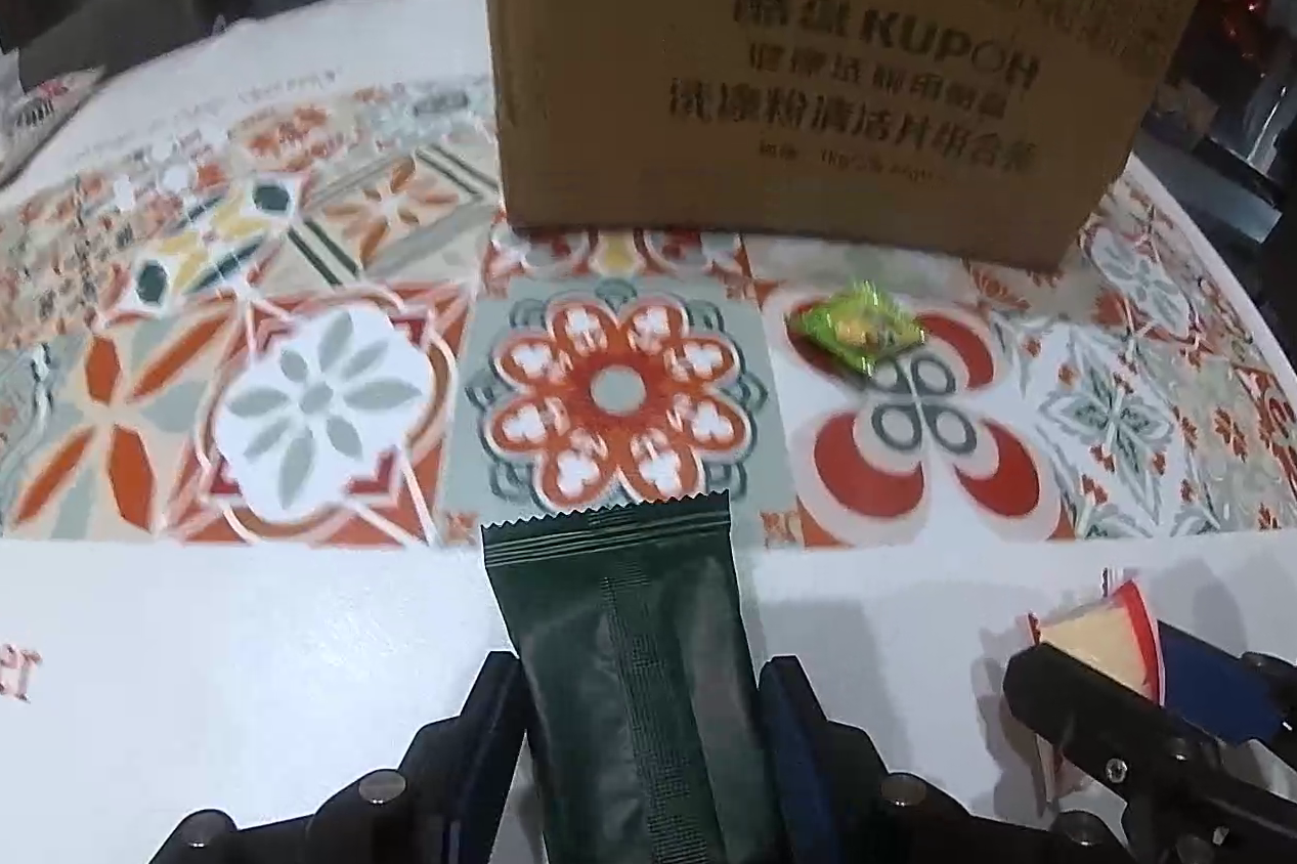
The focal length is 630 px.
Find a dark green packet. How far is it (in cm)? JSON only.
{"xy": [662, 834], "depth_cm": 10.6}
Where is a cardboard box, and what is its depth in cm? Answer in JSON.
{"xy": [742, 20], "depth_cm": 13.5}
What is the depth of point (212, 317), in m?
0.188
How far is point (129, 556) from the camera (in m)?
0.142
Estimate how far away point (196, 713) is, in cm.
12.5
